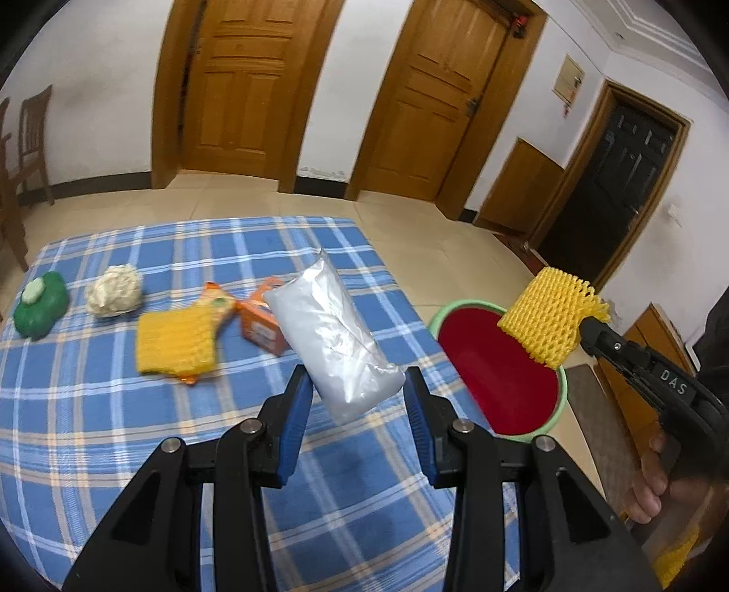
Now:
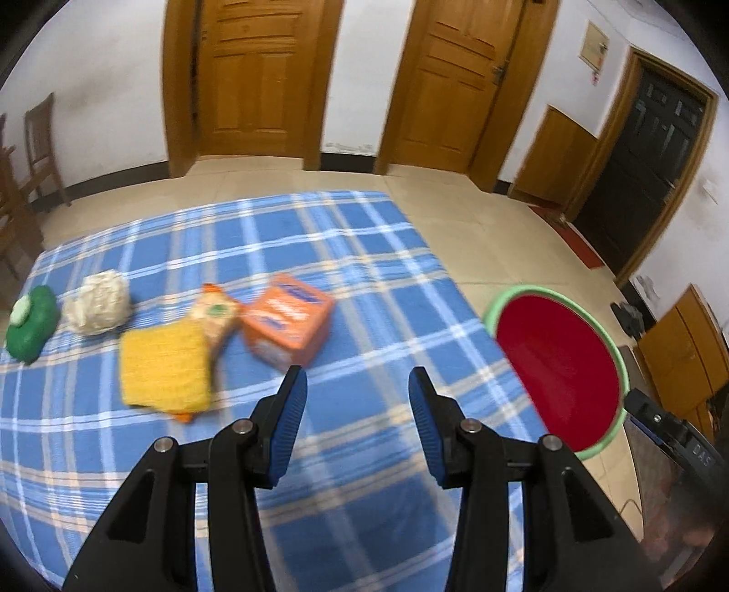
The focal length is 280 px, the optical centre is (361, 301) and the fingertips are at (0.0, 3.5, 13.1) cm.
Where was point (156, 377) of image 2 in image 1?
[171, 348]
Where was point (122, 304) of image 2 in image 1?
[137, 293]
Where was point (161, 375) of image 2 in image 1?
[175, 346]
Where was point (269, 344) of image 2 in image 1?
[261, 326]
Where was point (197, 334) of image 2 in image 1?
[204, 318]
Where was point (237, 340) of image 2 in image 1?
[234, 325]
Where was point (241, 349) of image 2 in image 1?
[236, 332]
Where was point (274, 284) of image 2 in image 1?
[266, 284]
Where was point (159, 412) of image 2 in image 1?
[168, 378]
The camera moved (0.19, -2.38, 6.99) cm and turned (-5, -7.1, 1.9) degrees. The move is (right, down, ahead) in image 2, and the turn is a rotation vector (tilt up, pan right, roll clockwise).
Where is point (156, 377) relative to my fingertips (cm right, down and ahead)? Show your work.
Same point in image 1: (171, 348)
Lens distortion: too large to triangulate
Estimated depth ~ 13.8 cm
Right of the camera ~ -13.0 cm
Down from the camera ~ 4.8 cm
From the fingertips = (right, down, depth) - fingertips = (-13.0, 4.8, 13.8) - (0.0, 3.5, 13.1) = (-13.0, 1.3, 0.7) cm
Between the fingers? no
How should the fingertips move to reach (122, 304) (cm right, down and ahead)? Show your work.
Same point in image 1: (137, 293)
Lens distortion: too large to triangulate
Estimated depth ~ 16.8 cm
Right of the camera ~ -19.6 cm
Down from the camera ~ 0.3 cm
From the fingertips = (right, down, depth) - fingertips = (-19.6, 0.3, 16.8) - (0.0, 3.5, 13.1) = (-19.6, -3.2, 3.7) cm
Between the fingers? no
